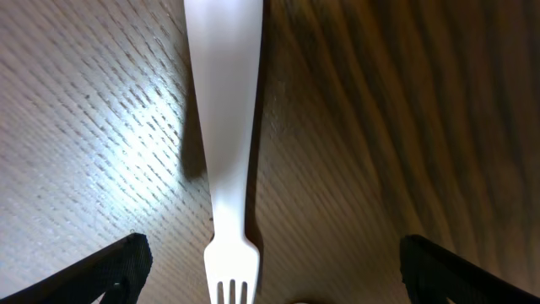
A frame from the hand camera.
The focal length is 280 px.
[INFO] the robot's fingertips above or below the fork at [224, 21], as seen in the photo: below
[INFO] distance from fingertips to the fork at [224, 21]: 0.08 m
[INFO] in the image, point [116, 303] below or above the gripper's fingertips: below
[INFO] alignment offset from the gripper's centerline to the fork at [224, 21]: 0.01 m left, 0.07 m up
